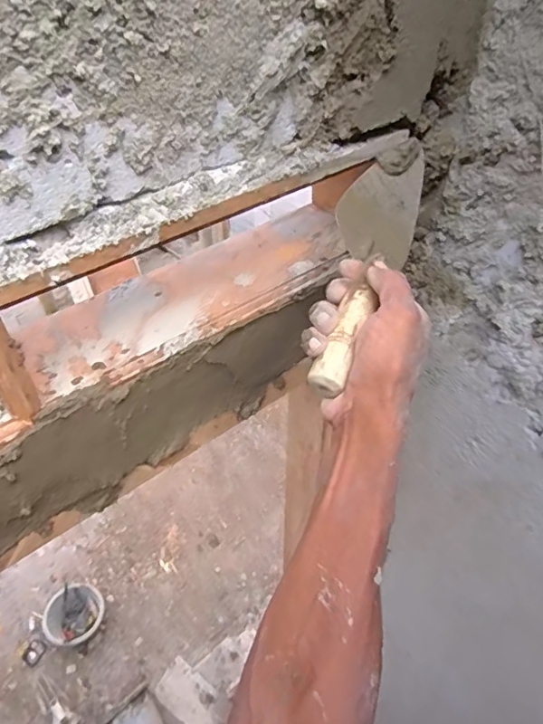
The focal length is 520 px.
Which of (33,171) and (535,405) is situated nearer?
(33,171)

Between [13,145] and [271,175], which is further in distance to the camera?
[271,175]

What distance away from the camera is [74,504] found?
0.543 m

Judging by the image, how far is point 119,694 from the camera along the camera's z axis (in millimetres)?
2436

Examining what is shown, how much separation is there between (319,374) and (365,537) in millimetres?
116

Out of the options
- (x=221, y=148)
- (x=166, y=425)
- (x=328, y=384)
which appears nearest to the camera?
(x=328, y=384)

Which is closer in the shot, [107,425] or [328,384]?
[328,384]

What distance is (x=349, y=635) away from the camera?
31.7cm

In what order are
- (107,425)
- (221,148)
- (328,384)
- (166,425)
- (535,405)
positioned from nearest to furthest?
(328,384) < (221,148) < (107,425) < (166,425) < (535,405)

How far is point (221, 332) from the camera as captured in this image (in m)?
0.543

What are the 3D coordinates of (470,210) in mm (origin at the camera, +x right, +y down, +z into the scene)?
(233, -178, 614)

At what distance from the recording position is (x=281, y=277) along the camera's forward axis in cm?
59.7

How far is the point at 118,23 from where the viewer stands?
333 millimetres

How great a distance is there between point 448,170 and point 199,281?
1.036ft

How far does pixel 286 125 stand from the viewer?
471mm

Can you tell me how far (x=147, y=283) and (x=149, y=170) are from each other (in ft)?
0.614

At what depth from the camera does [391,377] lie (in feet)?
1.171

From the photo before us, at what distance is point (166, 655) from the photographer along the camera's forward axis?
2521 millimetres

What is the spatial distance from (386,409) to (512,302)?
0.341 meters

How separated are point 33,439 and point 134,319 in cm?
15.4

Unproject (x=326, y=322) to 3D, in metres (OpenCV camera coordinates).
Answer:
(0.042, -0.030, 0.403)

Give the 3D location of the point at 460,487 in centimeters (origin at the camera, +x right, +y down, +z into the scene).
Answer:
(30.5, 20.2, 84.4)

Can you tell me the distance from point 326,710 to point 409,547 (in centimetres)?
73.0
